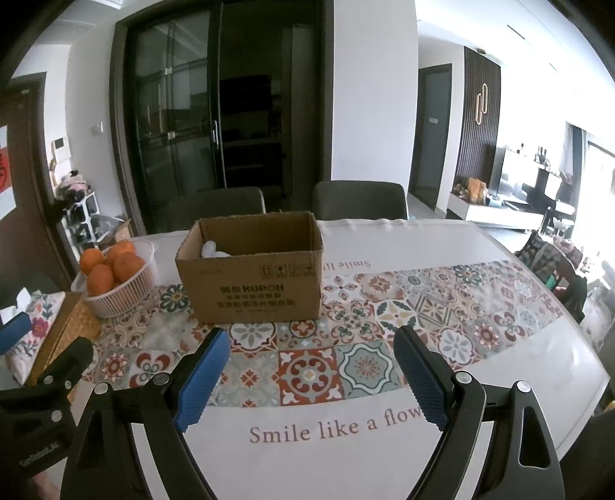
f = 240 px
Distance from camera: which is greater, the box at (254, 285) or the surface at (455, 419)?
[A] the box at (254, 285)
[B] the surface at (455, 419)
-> A
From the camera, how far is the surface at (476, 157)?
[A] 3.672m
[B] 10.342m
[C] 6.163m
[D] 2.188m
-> D
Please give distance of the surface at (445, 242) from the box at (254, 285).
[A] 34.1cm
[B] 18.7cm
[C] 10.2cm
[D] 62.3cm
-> D
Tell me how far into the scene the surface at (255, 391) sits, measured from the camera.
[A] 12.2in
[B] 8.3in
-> A
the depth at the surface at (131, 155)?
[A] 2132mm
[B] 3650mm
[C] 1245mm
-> C
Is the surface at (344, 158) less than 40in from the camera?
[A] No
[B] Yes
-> A
